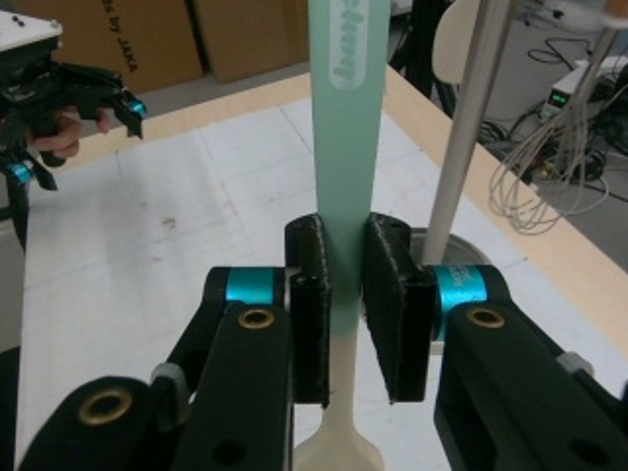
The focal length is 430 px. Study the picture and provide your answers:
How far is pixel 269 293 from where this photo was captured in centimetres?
8.2

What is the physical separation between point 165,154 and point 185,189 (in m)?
0.088

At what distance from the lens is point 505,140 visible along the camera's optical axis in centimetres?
150.0

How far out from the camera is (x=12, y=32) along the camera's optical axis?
0.337 meters

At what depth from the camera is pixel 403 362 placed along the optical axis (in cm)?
8.0

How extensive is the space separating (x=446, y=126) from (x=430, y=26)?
914 millimetres

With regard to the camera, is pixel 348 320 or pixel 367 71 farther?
pixel 348 320

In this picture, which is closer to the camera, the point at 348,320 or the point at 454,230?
the point at 348,320

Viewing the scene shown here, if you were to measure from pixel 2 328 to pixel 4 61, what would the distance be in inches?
42.35

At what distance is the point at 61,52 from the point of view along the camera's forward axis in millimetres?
1675

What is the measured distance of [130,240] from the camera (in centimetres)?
49.3

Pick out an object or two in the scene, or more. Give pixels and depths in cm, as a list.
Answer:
- spatula (346, 148): 8.7 cm

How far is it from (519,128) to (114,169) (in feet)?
4.942

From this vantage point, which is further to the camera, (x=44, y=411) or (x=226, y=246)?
(x=226, y=246)

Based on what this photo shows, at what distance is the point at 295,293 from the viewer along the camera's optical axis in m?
0.075

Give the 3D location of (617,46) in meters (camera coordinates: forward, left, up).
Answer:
(1.930, -1.352, 0.846)

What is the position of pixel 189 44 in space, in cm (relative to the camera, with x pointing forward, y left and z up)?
(185.5, 55.0, 84.4)

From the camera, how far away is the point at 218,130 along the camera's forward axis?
0.623 metres
